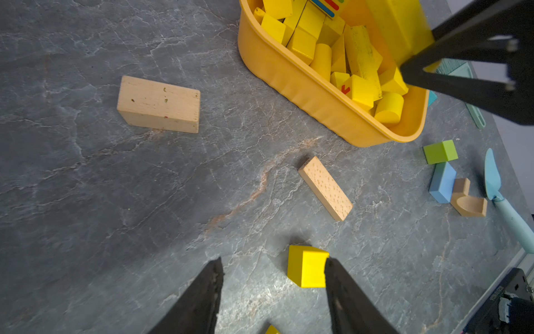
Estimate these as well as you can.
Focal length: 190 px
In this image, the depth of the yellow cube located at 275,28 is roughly 0.196 m.
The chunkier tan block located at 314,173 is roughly 0.028 m across.
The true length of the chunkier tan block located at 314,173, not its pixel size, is 0.076 m.
